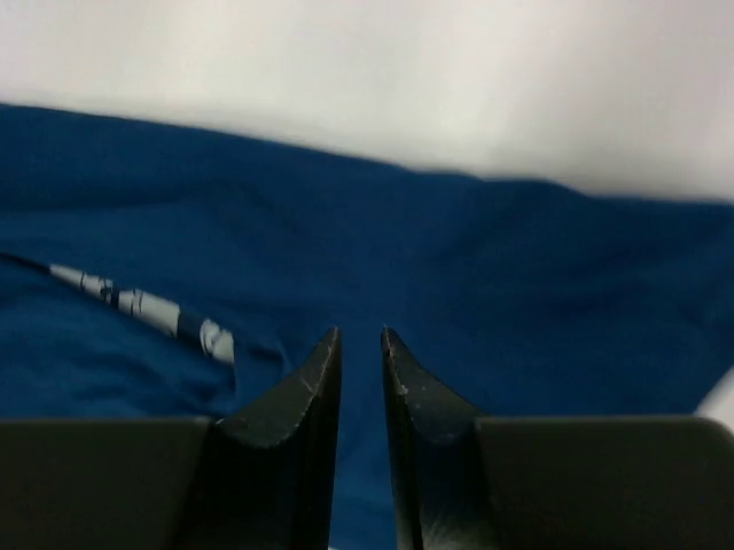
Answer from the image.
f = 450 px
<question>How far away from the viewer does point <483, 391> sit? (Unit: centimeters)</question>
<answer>23</answer>
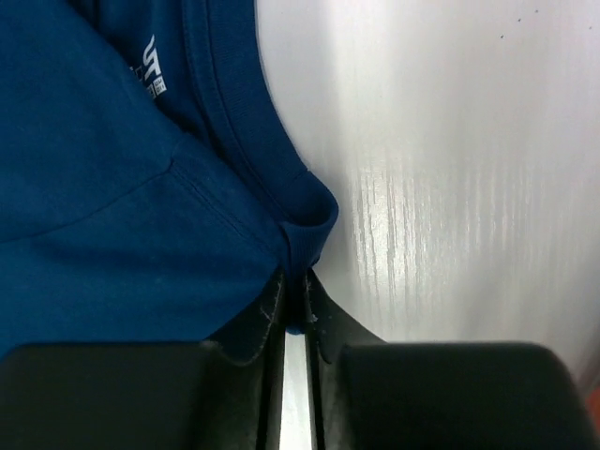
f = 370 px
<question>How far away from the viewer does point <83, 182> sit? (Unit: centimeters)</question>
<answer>15</answer>
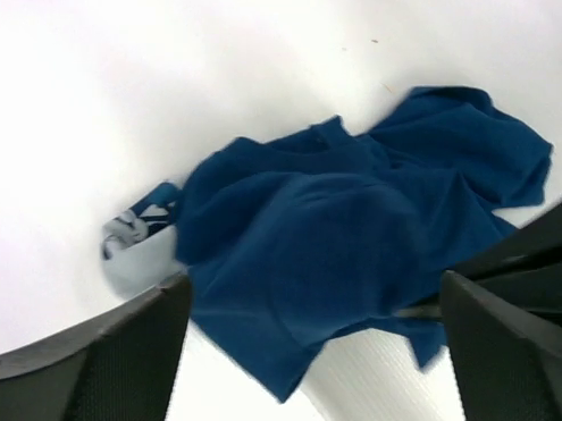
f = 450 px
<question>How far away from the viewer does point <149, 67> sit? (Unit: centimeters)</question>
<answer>40</answer>
